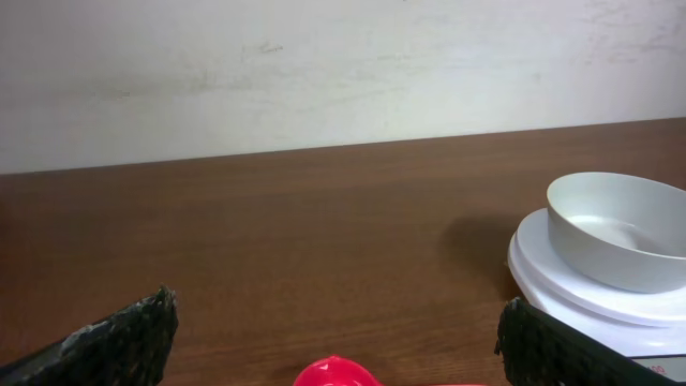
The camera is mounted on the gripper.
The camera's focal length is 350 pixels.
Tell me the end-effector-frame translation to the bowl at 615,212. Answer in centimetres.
You'd move 25.6 cm right, 8.6 cm down and 21.2 cm forward.
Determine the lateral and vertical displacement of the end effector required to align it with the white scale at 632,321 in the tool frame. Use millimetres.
It's 210 mm right and 120 mm down.
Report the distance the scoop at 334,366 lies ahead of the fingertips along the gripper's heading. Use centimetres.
About 8.4 cm, forward only.
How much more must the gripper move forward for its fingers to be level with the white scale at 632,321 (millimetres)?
Approx. 113 mm.
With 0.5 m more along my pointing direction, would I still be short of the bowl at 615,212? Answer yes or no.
No.
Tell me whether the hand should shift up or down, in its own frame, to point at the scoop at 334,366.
You'd move down.
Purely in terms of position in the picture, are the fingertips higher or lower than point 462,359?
In the picture, the fingertips appear higher than point 462,359.
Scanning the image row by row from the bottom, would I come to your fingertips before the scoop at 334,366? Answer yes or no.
No.
